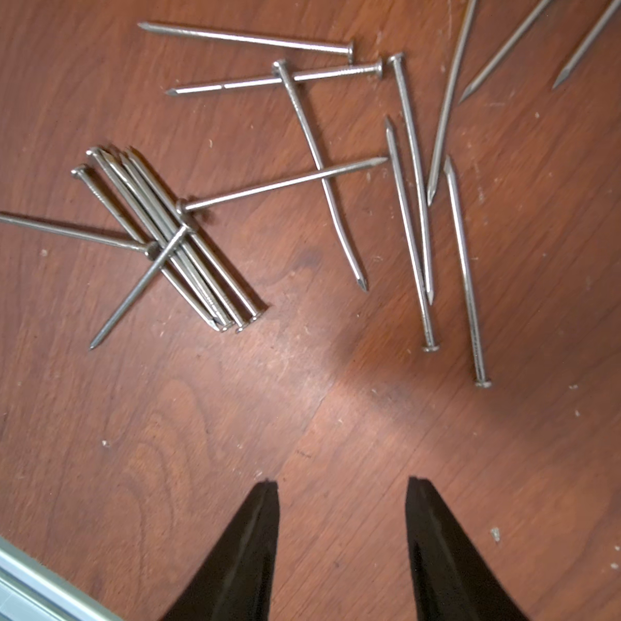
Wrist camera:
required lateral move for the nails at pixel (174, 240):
left
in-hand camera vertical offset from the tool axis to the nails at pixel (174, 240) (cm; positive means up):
+5.1
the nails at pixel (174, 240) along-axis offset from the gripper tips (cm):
6.0
